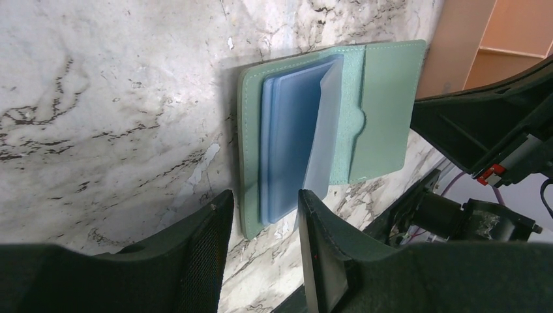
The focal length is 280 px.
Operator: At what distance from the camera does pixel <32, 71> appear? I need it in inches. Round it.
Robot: 3
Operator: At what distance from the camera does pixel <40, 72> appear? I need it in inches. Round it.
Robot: 3
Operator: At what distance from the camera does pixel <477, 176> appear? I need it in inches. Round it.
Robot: 9
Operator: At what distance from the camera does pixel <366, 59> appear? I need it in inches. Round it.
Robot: 7
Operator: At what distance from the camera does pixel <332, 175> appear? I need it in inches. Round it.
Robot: 8
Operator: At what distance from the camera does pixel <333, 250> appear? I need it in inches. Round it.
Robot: 3
